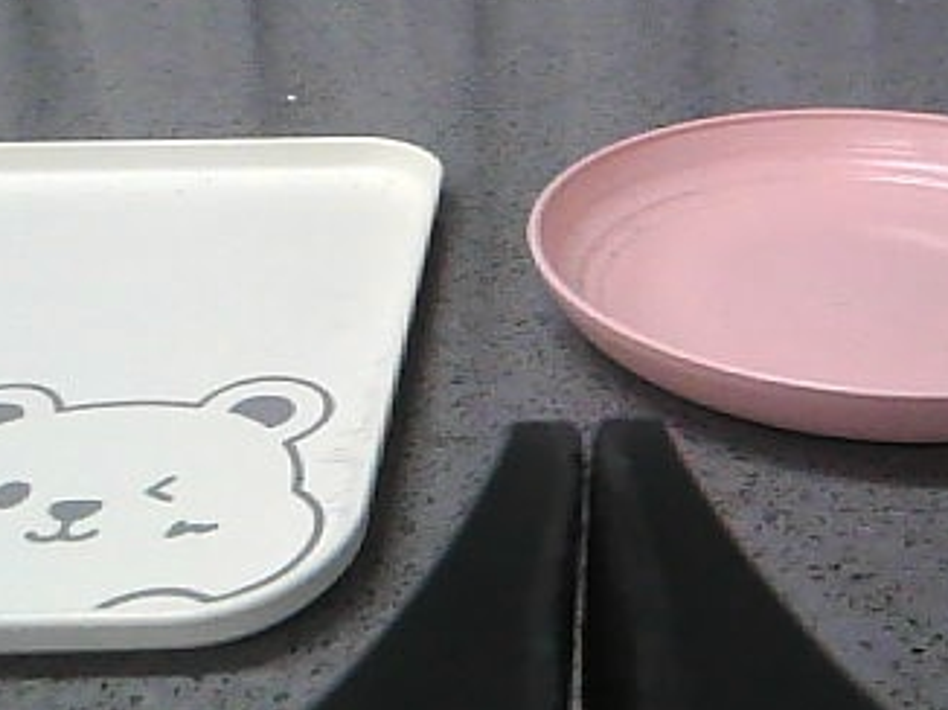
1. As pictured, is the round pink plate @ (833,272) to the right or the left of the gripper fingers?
Right.
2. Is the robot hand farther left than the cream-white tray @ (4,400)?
No.
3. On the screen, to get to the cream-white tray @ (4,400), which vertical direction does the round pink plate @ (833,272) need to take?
Down.
